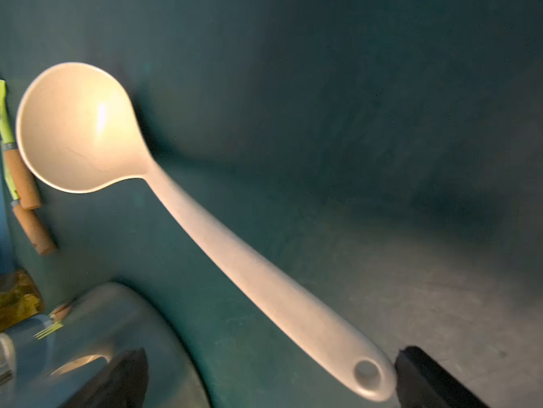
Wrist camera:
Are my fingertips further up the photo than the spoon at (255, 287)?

Nope

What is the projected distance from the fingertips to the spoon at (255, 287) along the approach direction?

Approximately 35 millimeters

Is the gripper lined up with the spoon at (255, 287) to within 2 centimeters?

Yep

